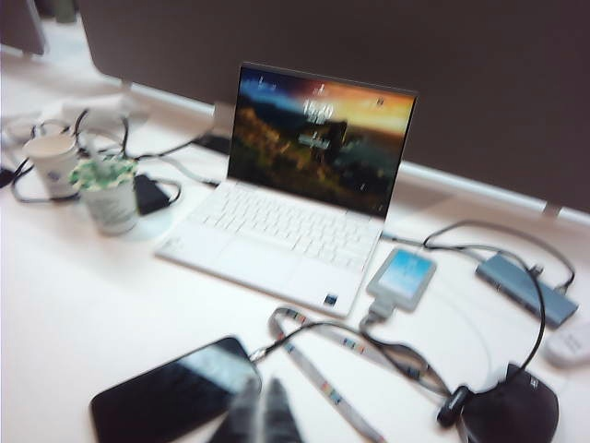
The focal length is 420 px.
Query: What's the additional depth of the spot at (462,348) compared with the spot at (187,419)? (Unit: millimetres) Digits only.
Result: 87
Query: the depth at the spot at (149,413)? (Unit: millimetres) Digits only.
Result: 420
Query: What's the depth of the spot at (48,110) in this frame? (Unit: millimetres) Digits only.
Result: 957
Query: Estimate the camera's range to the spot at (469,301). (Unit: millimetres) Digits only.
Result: 562
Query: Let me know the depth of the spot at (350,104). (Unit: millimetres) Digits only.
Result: 657
